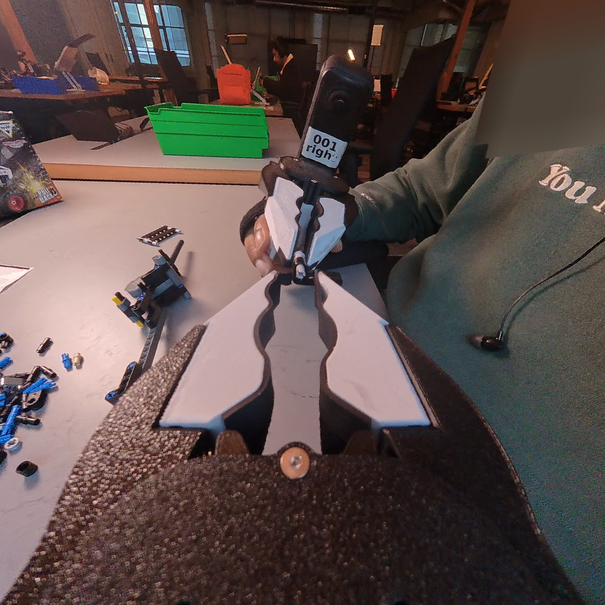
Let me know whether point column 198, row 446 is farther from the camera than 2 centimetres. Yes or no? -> Yes.
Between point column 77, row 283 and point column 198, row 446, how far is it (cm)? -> 36.8 centimetres.
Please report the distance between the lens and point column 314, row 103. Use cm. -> 21.8 centimetres.
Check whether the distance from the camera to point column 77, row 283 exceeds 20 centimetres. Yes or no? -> Yes.
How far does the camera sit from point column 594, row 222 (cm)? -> 16.1 centimetres.
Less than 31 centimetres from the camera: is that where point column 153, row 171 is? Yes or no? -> No.
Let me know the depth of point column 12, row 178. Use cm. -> 42.7 centimetres.
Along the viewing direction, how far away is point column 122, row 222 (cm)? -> 44.6 centimetres.
